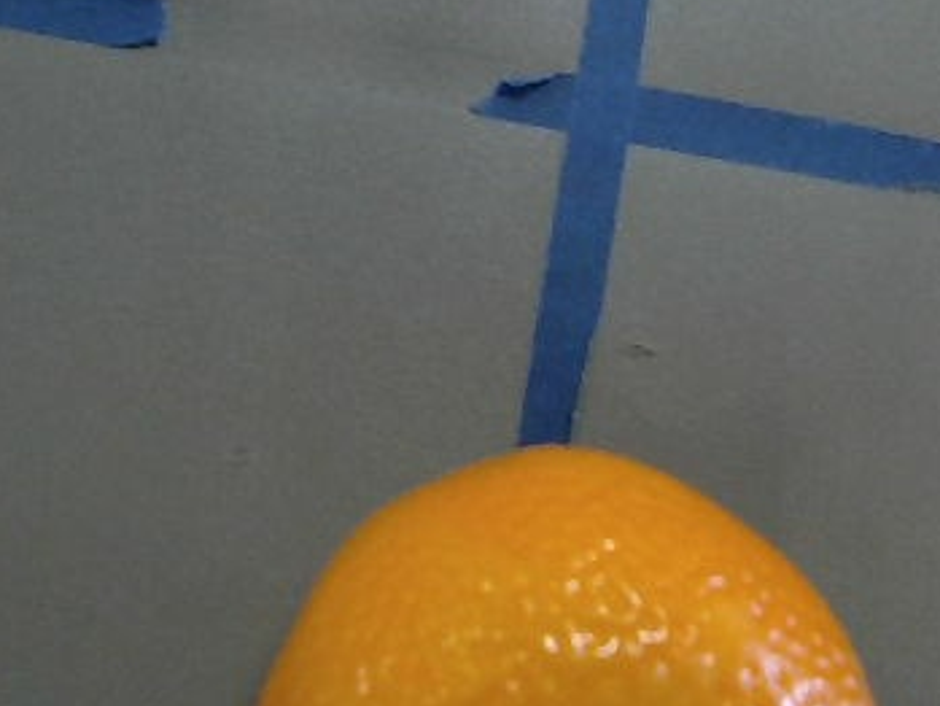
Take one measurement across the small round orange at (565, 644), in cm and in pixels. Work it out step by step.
Physical size ≈ 6.6 cm
Edge pixels: (286, 644), (847, 644)
Apparent size = 847 - 286 = 561 px
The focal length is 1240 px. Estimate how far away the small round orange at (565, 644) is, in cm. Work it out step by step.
Depth = focal length × physical size / apparent size = 1240 × 6.6 / 561 = 14.6 cm
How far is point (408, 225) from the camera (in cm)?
19.7
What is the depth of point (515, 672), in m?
0.131
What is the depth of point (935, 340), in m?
0.198
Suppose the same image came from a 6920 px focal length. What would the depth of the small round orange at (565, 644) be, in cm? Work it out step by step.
Depth = focal length × physical size / apparent size = 6920 × 6.6 / 561 = 81.4 cm
